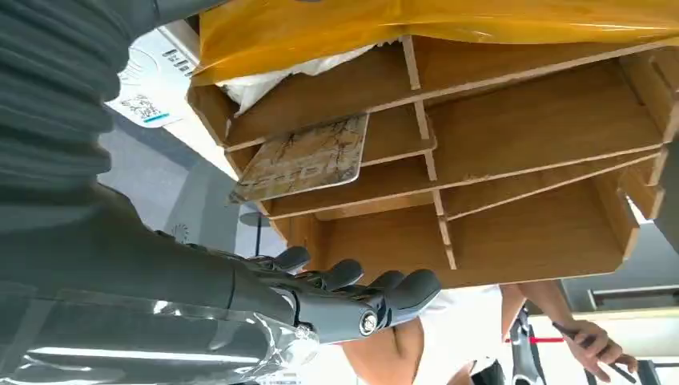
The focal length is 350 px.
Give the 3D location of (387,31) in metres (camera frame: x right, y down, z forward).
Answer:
(0.020, -0.067, 0.141)

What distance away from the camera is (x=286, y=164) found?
0.144 m

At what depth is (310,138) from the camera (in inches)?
6.22

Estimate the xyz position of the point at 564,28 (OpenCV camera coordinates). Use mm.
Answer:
(84, -63, 129)

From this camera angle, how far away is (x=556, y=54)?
137 mm

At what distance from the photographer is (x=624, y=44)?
131mm

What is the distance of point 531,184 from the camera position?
0.180 m

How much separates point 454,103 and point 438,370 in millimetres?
731

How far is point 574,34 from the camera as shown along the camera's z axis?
5.14 inches

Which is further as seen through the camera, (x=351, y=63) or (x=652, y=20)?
(x=351, y=63)

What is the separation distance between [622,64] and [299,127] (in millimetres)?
166

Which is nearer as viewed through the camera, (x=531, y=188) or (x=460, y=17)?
(x=460, y=17)

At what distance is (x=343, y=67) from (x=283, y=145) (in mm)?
50

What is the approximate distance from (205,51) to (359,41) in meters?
0.078

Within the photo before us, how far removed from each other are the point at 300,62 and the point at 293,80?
0.96 inches

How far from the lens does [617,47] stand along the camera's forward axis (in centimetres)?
13.0

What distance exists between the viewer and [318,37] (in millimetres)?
148

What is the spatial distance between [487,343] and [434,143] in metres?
0.892

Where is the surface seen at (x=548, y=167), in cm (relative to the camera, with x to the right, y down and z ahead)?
(10.0, -1.3, 16.6)

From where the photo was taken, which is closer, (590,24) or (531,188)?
(590,24)

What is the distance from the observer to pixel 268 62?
160 mm
